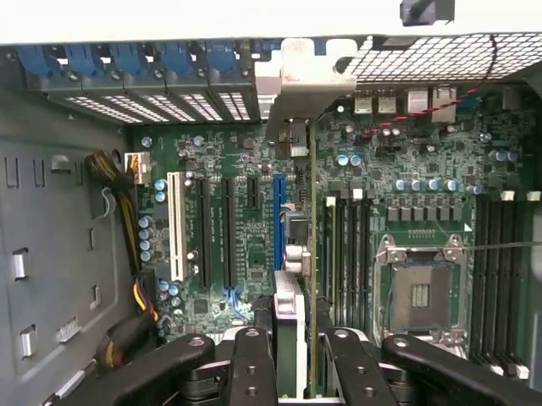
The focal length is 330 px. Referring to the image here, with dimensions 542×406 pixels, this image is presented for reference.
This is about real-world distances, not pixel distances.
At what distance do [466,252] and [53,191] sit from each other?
298 mm

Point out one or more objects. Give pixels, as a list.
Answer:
- gpu (312, 254)

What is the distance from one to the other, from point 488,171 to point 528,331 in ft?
0.46

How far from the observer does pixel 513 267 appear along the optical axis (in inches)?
10.65

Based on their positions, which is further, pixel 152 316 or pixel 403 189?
pixel 403 189

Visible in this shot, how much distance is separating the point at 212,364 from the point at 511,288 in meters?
0.28

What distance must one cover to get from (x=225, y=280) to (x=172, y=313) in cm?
5.4

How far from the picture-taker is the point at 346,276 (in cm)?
27.5

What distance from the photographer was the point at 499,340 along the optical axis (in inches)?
10.85

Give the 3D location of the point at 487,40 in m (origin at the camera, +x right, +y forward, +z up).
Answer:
(0.099, 0.150, 0.076)

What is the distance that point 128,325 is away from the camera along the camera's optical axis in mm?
220

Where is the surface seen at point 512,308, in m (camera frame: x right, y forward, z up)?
(0.201, 0.274, -0.084)

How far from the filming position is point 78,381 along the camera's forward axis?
0.19 meters

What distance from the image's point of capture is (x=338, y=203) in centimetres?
25.8

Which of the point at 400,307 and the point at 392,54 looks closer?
the point at 392,54

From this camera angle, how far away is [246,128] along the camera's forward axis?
0.875 ft

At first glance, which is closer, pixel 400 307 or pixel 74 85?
pixel 74 85

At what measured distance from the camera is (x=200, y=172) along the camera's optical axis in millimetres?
269
